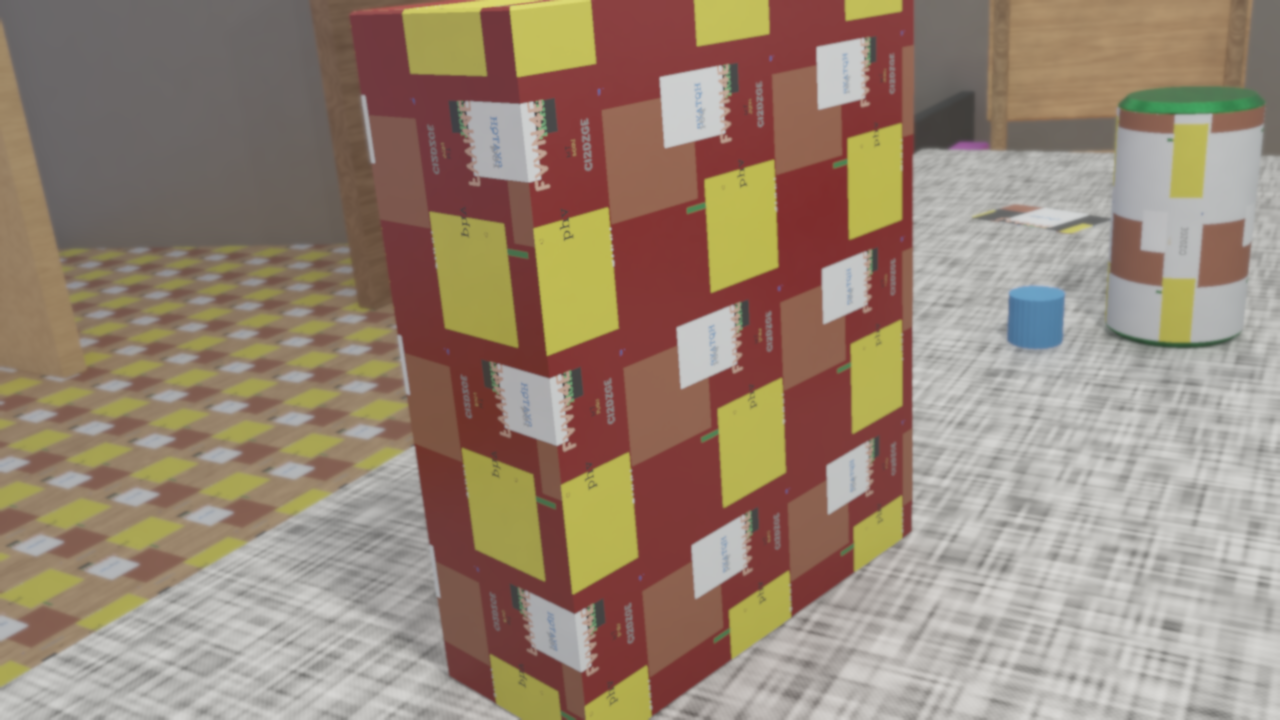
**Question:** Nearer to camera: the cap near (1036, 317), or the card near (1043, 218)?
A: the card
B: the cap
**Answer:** B

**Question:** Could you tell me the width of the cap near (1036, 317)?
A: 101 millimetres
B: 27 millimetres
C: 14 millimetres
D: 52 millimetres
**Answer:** B

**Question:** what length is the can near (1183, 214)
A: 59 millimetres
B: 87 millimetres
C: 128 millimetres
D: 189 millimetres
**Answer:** C

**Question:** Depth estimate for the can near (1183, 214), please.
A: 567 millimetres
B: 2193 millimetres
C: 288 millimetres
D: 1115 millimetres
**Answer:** A

